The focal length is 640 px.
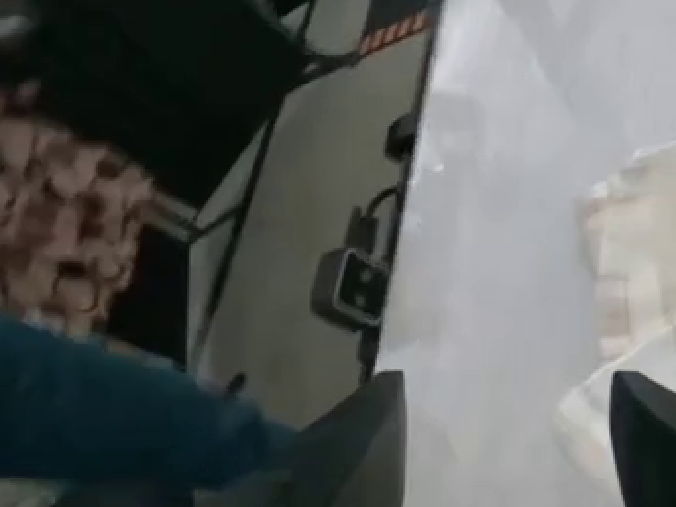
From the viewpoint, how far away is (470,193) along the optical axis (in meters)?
0.43

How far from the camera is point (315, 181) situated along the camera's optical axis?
218.6 centimetres

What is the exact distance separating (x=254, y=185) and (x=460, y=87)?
2040 millimetres

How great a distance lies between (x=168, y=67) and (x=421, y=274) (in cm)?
212.8

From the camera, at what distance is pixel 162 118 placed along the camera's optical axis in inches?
96.06

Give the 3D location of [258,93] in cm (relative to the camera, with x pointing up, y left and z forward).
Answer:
(60.6, 28.7, 253.8)

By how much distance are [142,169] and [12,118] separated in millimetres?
427

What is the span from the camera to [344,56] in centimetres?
236.8

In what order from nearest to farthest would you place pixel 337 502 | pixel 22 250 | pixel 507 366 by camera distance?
pixel 337 502 → pixel 507 366 → pixel 22 250

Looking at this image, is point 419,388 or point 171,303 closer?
point 419,388

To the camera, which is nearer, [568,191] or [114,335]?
[568,191]

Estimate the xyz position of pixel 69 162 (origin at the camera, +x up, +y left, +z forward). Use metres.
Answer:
(0.299, 0.871, 2.306)

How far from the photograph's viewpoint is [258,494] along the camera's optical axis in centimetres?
6.5

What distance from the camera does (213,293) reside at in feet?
7.66

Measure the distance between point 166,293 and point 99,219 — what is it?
0.32 metres

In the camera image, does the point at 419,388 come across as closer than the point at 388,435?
No

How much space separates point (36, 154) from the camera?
2.22 meters

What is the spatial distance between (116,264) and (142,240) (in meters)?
0.17

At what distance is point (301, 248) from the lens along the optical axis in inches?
81.72

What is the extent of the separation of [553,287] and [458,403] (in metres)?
0.09

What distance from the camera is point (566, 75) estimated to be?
1.363 feet

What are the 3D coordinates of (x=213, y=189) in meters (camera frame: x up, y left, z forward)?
(0.248, 0.475, 2.645)

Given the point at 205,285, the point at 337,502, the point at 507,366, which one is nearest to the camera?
the point at 337,502
